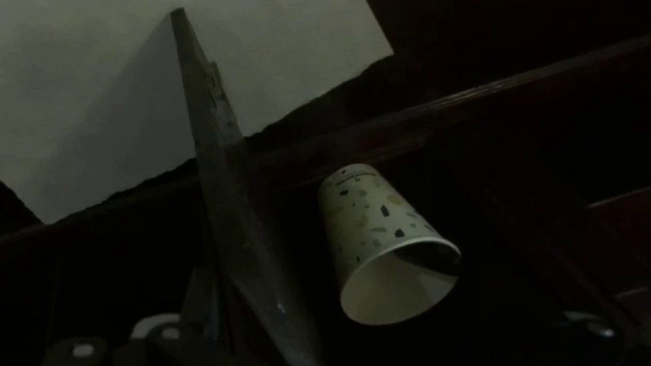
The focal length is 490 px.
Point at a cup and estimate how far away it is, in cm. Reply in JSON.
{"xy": [376, 218], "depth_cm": 34.6}
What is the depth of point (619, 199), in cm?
30.9
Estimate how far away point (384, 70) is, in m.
0.366
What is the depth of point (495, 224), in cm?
33.1
